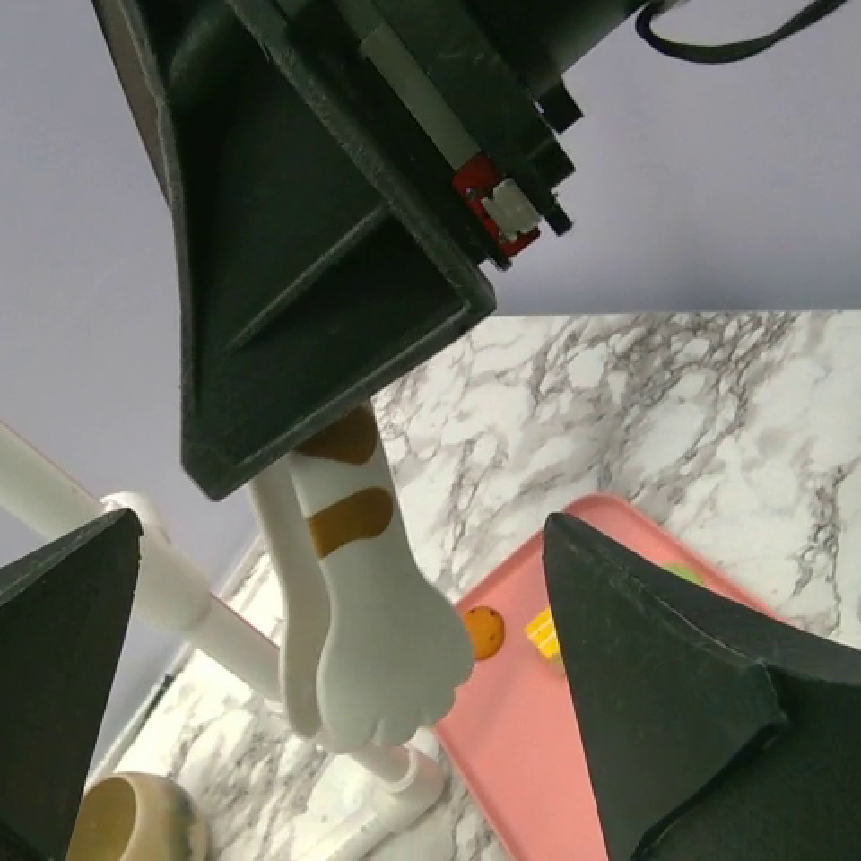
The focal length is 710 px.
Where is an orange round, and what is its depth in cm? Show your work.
Location: (483, 619)
Edge pixels: (480, 607), (494, 654)
Size in the image = sqrt((494 - 480)^2 + (654 - 607)^2) = 49 px
Physical size: about 3.7 cm
Depth = focal length * physical size / size in the image = 710 * 3.7 / 49 = 53.6 cm
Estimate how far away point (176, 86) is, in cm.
11.2
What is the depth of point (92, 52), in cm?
62.7
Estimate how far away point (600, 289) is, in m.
0.738
